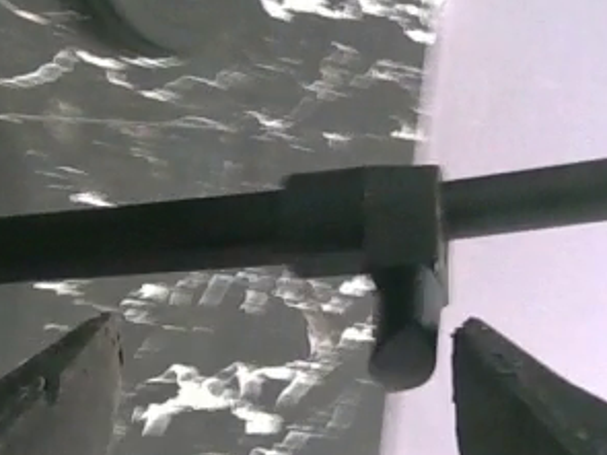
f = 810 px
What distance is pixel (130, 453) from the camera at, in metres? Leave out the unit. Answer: 0.336
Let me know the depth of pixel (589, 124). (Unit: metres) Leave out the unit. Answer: 0.519
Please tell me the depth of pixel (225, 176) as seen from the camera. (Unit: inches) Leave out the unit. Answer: 14.4
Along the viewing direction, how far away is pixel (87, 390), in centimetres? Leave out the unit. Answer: 12.6
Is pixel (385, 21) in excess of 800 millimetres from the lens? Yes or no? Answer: No.
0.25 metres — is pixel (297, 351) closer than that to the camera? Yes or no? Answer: No.
